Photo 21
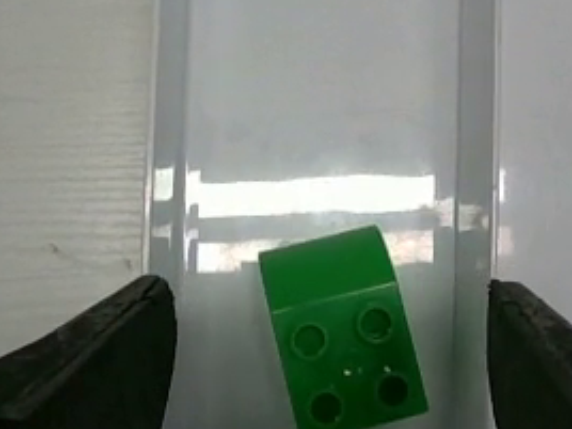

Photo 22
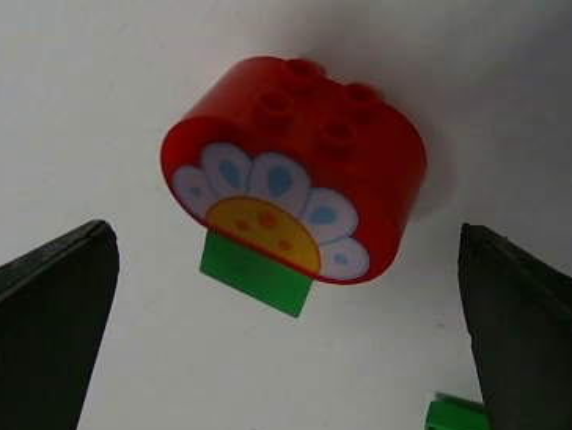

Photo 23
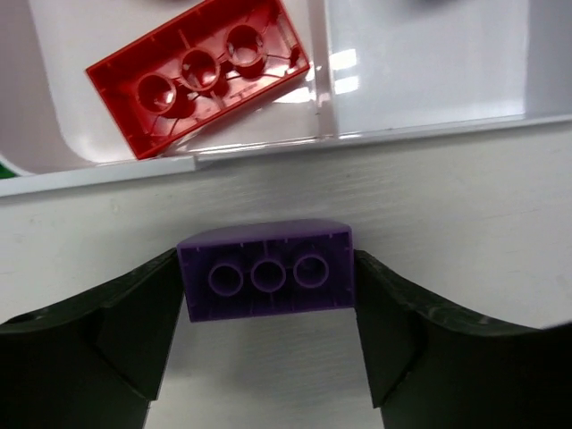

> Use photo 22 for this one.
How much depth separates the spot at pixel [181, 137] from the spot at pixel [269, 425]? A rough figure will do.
Around 0.15 metres
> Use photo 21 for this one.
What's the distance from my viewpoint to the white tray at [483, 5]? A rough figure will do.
Around 0.22 metres
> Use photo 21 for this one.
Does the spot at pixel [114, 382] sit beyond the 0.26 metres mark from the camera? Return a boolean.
False
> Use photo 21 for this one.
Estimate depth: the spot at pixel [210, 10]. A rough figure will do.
Around 0.23 metres
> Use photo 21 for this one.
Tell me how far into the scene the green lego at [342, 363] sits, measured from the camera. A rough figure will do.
Around 0.20 metres
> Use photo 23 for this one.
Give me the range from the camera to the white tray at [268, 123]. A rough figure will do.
Around 0.14 metres
